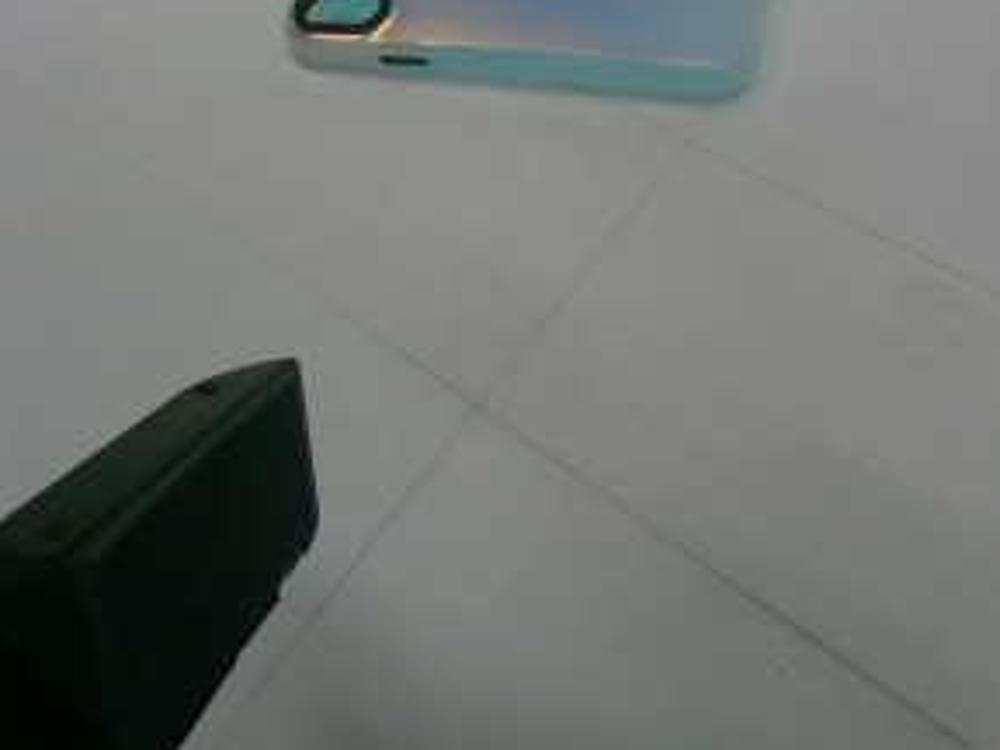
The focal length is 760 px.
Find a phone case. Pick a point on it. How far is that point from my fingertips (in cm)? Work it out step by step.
Where the fingertips would meet: at (672, 390), depth ≈ 11.2 cm
Phone case: at (616, 8), depth ≈ 22.3 cm
Forward = object depth − fingertip depth = 22.3 − 11.2 = 11.1 cm
Right of the fingertips ≈ -0.8 cm
Down from the fingertips ≈ -10.7 cm
Distance = √(forward² + right² + down²) = √(11.1² + (-0.8)² + (-10.7)²) = 15.4 cm
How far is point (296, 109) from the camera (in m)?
0.231
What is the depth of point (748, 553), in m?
0.166
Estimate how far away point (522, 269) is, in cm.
20.0
